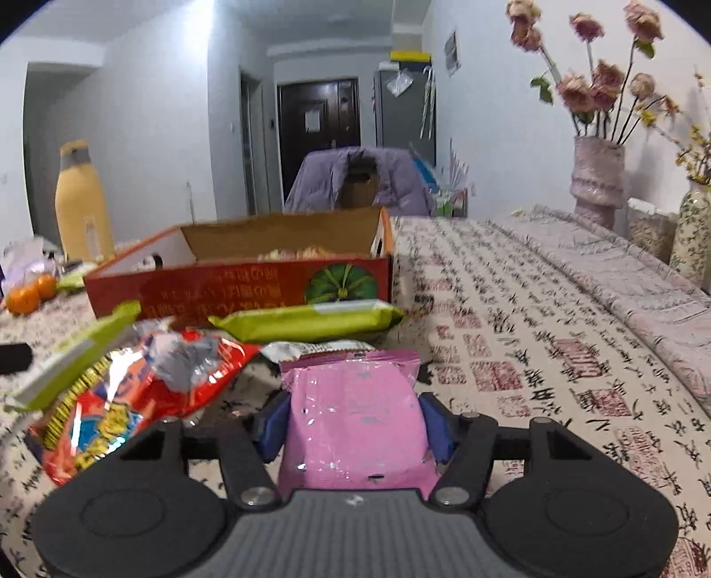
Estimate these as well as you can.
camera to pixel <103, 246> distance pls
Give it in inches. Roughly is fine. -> The depth is 23 in.
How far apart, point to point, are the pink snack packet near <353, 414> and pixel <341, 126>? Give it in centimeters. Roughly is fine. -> approx 487 cm
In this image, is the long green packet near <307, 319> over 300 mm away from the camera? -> No.
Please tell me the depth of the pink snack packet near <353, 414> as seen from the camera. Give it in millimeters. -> Looks like 122 mm.
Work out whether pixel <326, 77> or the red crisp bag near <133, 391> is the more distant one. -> Pixel <326, 77> is further.
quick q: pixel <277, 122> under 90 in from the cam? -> No.
